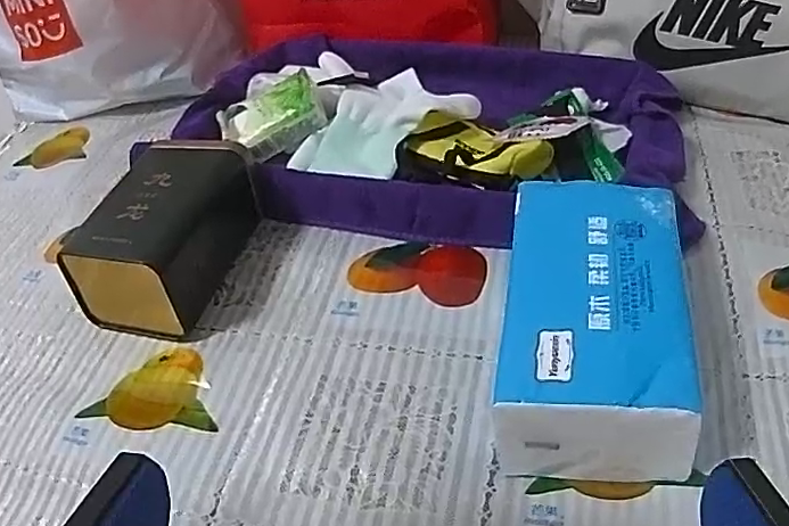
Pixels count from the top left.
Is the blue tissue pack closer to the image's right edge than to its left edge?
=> yes
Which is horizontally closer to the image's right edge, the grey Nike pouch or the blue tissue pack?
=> the grey Nike pouch
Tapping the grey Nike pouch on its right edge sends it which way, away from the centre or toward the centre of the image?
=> toward the centre
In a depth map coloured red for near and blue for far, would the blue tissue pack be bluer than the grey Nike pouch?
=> no
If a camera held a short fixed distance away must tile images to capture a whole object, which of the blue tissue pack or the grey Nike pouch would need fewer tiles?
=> the blue tissue pack
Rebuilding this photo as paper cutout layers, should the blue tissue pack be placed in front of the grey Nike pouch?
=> yes
